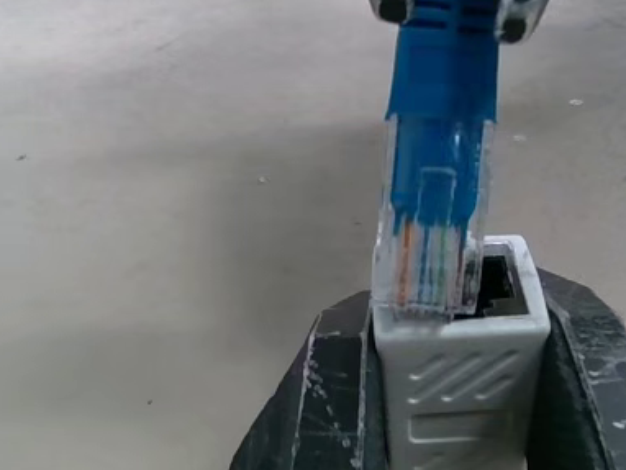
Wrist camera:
the depth at point x=259, y=120? 6.7 inches
Say whether point x=202, y=143 sits closer to the lens than point x=107, y=264 does. no
Point x=202, y=143 is how far from point x=46, y=158? 1.5 inches
